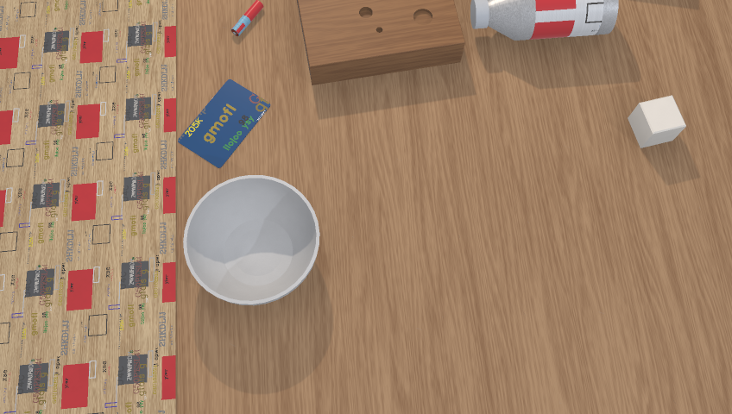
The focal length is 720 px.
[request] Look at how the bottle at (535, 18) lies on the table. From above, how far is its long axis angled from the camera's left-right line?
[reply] 5°
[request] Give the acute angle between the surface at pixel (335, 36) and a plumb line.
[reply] 90°
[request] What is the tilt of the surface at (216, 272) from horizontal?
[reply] 48°
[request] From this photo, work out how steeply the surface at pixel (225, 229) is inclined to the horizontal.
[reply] 40°
